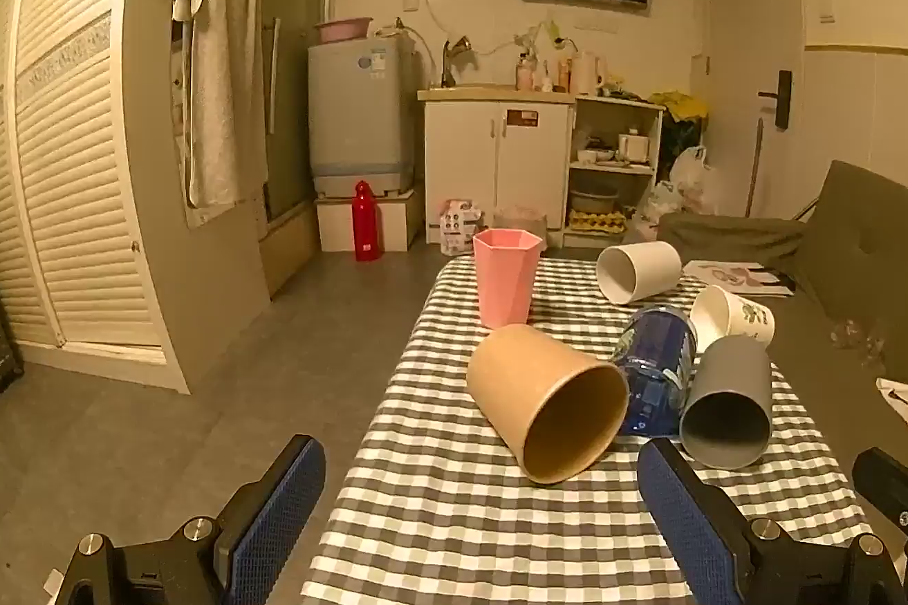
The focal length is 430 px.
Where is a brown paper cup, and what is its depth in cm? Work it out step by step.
Position in the image: (578, 420)
Edge pixels: (505, 326), (598, 458)
Apparent span = √((598 − 505)² + (458 − 326)²) = 161 px
Real span ≈ 11.5 cm
Distance = focal length × real span ÷ apparent span = 430 × 11.5 ÷ 161 = 30.7 cm
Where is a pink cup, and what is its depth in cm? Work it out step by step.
Position in the image: (505, 255)
Edge pixels: (476, 278), (533, 278)
Apparent span = 533 − 476 = 57 px
Real span ≈ 5.6 cm
Distance = focal length × real span ÷ apparent span = 430 × 5.6 ÷ 57 = 42.2 cm
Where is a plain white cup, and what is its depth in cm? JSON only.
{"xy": [651, 267], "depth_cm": 48.5}
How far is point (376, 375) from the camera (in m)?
1.216
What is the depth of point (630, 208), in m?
2.223
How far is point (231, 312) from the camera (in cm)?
130.0
